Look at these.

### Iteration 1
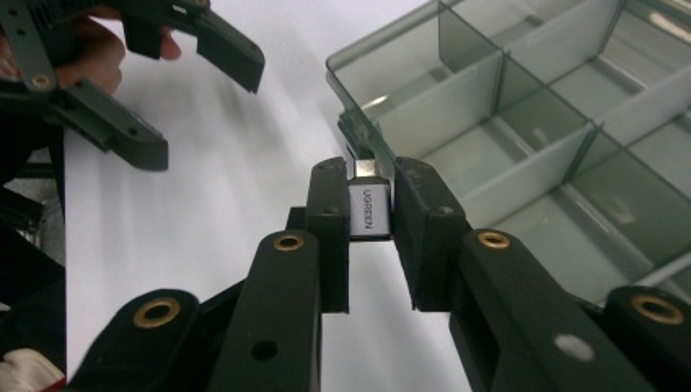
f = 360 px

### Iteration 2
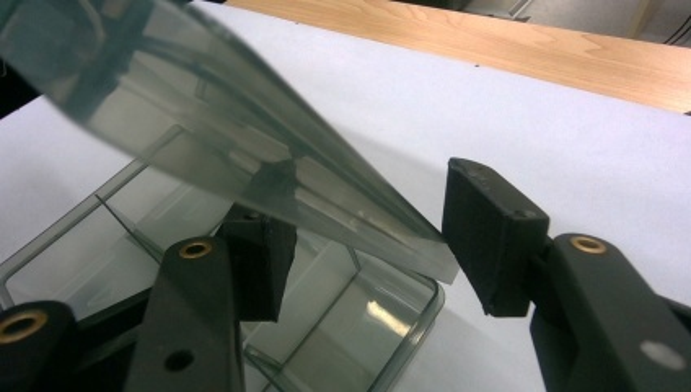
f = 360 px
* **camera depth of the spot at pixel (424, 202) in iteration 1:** 7.7 centimeters
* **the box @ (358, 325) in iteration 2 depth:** 17.2 centimeters
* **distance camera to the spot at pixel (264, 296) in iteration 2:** 8.1 centimeters
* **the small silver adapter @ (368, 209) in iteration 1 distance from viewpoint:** 9.6 centimeters
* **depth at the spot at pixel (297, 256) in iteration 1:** 6.6 centimeters
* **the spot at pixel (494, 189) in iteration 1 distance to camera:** 12.4 centimeters
